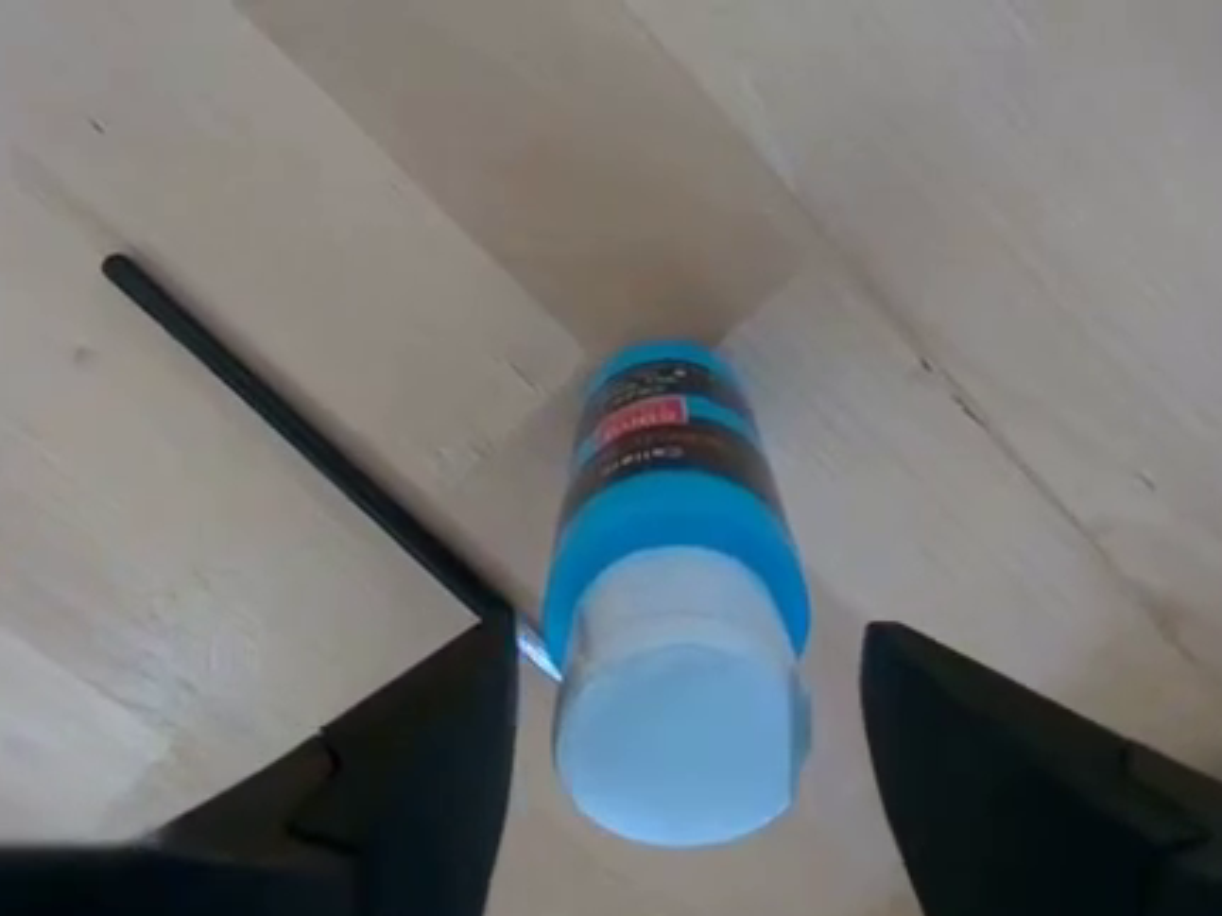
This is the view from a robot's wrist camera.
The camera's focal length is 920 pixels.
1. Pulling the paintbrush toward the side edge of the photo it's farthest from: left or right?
right
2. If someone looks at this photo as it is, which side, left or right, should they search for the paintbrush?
left
